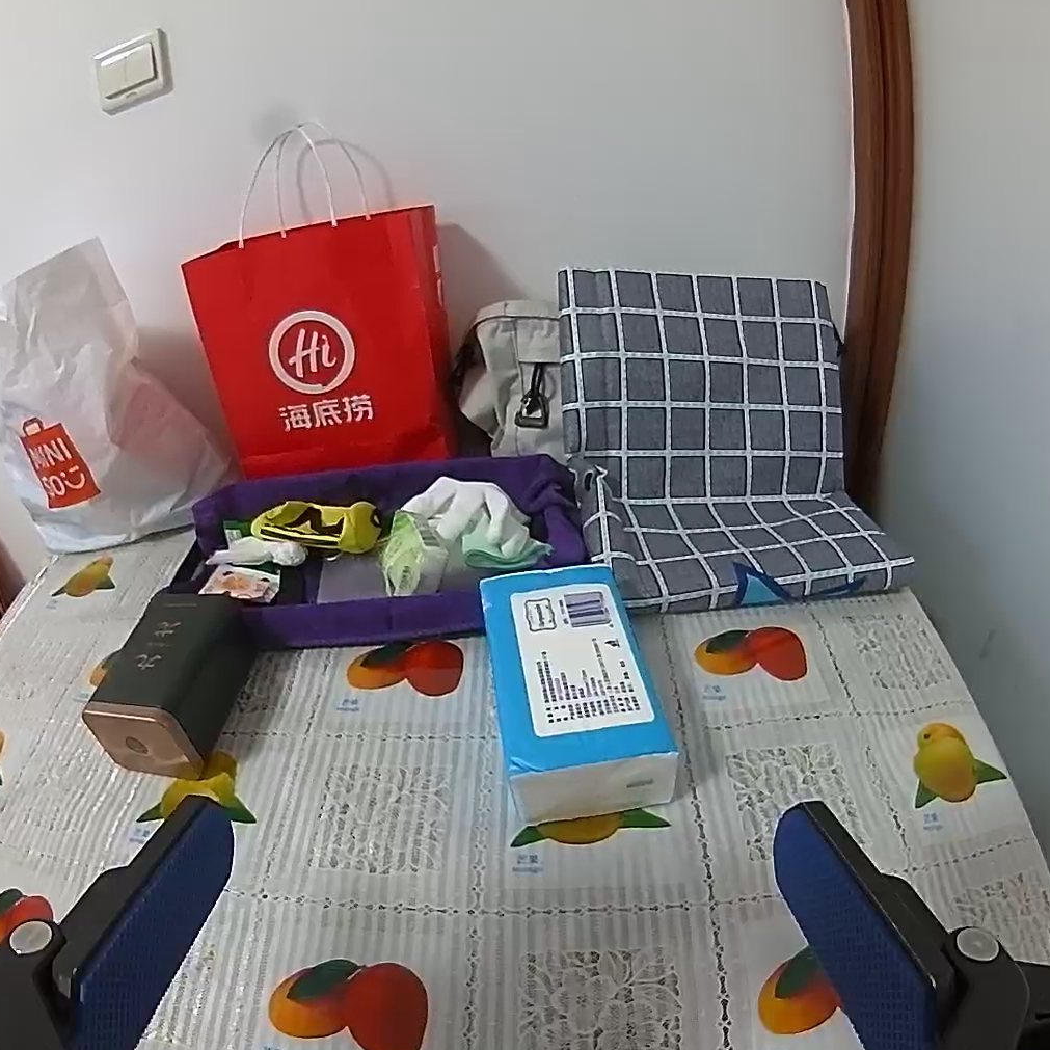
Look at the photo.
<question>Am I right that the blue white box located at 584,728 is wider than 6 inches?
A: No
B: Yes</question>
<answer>A</answer>
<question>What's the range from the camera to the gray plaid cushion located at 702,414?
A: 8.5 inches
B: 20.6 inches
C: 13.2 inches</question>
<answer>B</answer>
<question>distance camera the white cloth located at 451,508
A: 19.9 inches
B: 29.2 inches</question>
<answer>A</answer>
